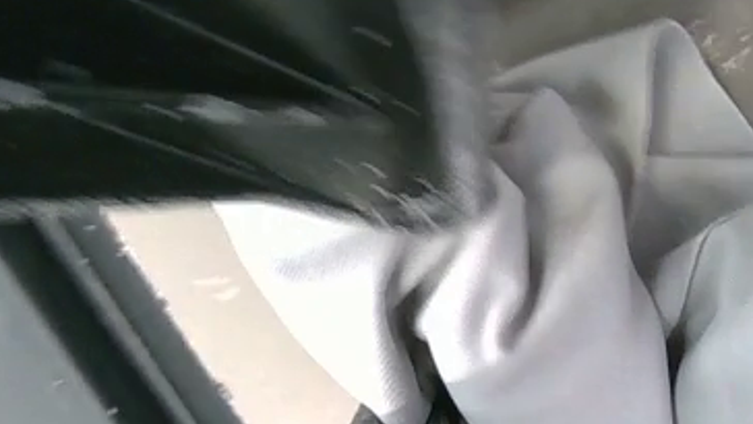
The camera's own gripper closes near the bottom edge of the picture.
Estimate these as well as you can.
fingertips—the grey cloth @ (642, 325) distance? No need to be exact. about 5 cm
